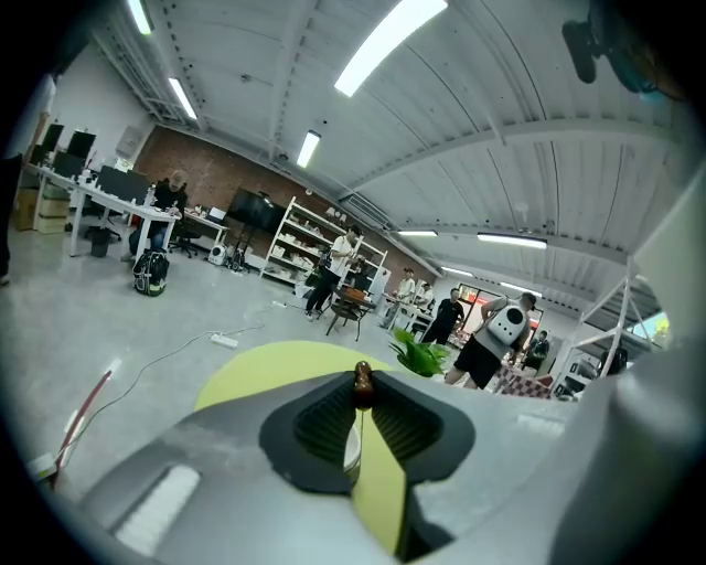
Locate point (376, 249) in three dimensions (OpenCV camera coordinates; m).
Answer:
(0.602, -0.976, 4.635)

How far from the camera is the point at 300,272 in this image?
3.82 metres

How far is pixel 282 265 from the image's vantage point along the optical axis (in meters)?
3.69

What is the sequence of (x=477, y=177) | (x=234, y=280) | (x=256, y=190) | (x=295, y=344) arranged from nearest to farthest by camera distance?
(x=295, y=344) < (x=477, y=177) < (x=234, y=280) < (x=256, y=190)

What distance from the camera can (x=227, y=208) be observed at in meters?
3.11

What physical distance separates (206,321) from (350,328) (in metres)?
2.18

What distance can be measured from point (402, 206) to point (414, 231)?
0.63 metres

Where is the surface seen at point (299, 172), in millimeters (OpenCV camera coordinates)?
(-1373, -2742, 3519)

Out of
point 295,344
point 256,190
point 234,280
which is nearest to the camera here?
point 295,344

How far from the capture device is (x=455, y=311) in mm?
2703

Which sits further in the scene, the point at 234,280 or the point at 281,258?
the point at 281,258

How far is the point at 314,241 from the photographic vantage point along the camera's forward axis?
3.97 meters

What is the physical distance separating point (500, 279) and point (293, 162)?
6.35 m

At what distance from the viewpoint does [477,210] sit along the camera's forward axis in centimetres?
235.6

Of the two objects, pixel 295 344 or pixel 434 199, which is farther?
pixel 434 199

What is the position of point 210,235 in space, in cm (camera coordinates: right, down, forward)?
(-323.5, -108.7, 293.1)

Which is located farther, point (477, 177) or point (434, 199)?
point (434, 199)

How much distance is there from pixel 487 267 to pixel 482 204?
240.9cm

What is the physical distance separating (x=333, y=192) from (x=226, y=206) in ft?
8.80

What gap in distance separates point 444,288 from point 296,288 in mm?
4475

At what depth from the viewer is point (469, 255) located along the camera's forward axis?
4056 millimetres

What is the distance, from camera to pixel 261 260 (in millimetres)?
3553

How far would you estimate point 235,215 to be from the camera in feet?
10.25
